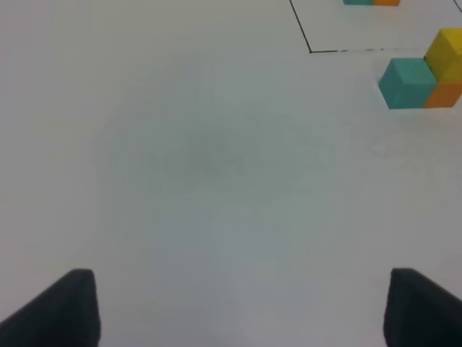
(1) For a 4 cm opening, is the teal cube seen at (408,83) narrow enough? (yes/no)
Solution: No.
